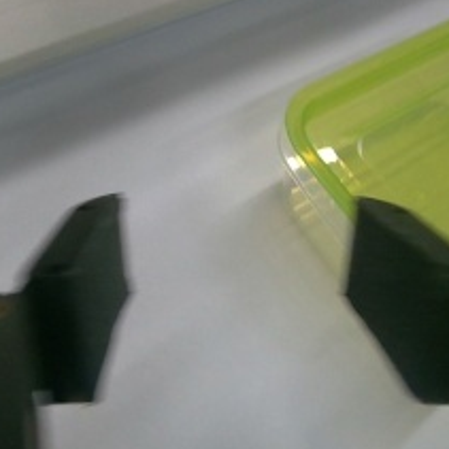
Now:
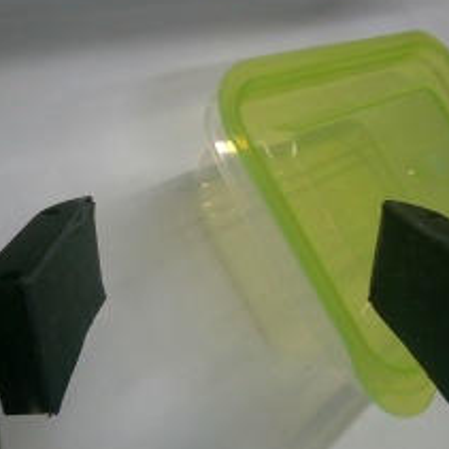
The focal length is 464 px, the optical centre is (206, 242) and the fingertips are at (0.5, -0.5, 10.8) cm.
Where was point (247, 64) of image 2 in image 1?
[308, 88]
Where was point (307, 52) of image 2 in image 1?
[364, 61]
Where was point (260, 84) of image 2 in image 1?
[323, 101]
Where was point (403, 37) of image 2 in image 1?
out of view
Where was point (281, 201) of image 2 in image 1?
[349, 199]
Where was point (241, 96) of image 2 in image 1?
[305, 117]
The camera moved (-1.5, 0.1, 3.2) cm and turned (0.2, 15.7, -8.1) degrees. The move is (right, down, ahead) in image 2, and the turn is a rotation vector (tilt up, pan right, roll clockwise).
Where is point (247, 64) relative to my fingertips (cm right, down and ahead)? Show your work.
In image 1: (308, 88)
Lens distortion: small
Without the rotation = (308, 88) rotated by (-0.2, -15.7, 8.1) degrees = (199, 101)
Shift in x = 199 - 247 = -48 px
Pixels from centre = 199 - 206 = -7 px
Depth = (focal length × move right - pixels from centre × move ahead) / shift = (464 × (-1.5) - (-7) × 3.2) / (-48) = (-696 - (-22.4)) / (-48) = -673.6 / (-48) = 14.0 cm
Right of the camera = (x - centre x) × depth / focal length = (247 - 206) × 14.0 / 464 = 1.2 cm
Down from the camera = (y - centre y) × depth / focal length = (64 - 242) × 14.0 / 464 = -5.4 cm
Offset = (right, down, depth) - fingertips = (1.2, -5.4, 14.0) - (0.5, -0.5, 10.8) = (0.7, -4.9, 3.2) cm
Between the fingers? no
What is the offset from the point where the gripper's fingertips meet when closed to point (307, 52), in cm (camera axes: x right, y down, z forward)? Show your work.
In image 1: (364, 61)
Lens distortion: small
Without the rotation = (364, 61) rotated by (-0.2, -15.7, 8.1) degrees = (253, 87)
Shift in x = 253 - 307 = -54 px
Pixels from centre = 253 - 206 = 47 px
Depth = (focal length × move right - pixels from centre × move ahead) / shift = (464 × (-1.5) - 47 × 3.2) / (-54) = (-696 - 150.4) / (-54) = -846.4 / (-54) = 15.7 cm
Right of the camera = (x - centre x) × depth / focal length = (307 - 206) × 15.7 / 464 = 3.4 cm
Down from the camera = (y - centre y) × depth / focal length = (52 - 242) × 15.7 / 464 = -6.4 cm
Offset = (right, down, depth) - fingertips = (3.4, -6.4, 15.7) - (0.5, -0.5, 10.8) = (2.9, -5.9, 4.9) cm
Between the fingers? no
